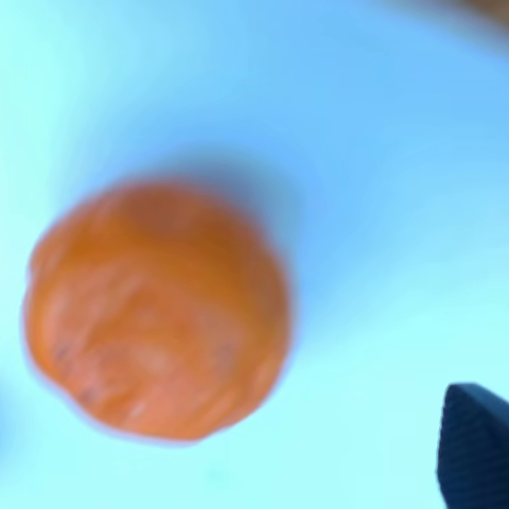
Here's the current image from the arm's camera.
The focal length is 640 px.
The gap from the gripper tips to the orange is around 6 cm.
